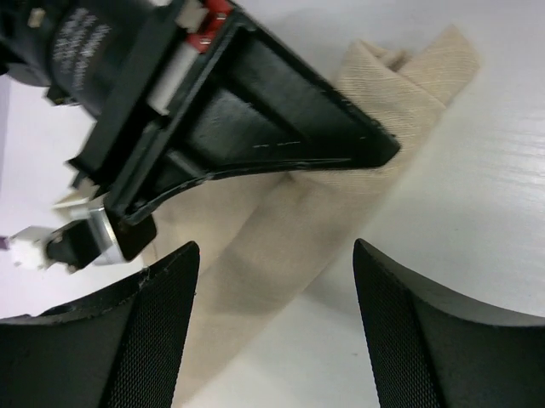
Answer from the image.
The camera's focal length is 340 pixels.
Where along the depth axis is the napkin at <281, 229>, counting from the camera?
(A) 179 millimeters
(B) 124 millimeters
A
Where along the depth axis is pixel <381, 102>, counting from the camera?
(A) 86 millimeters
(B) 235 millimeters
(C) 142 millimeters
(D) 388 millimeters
C
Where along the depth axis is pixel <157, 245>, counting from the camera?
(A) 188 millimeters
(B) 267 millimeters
B
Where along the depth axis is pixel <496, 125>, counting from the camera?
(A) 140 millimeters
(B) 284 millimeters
A
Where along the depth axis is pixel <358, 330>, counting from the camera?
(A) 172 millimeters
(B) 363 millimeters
A
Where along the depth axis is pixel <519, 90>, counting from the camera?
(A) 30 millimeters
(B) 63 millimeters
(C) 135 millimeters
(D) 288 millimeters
C
